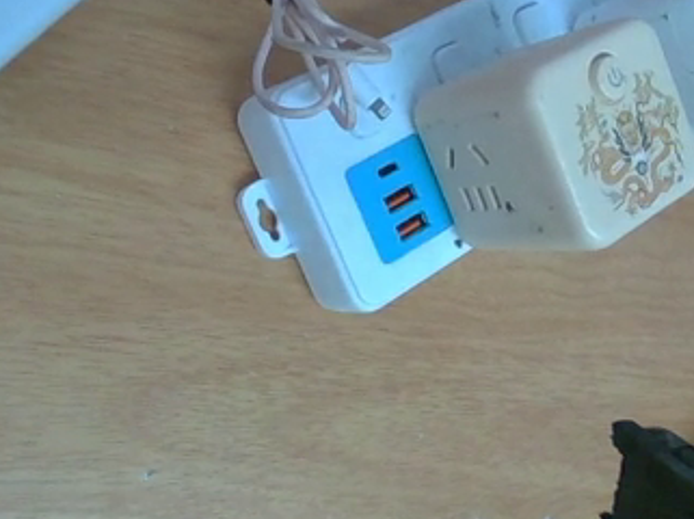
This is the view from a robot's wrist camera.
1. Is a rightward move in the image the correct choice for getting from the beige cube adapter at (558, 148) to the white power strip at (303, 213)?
no
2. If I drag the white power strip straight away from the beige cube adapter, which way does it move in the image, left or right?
left
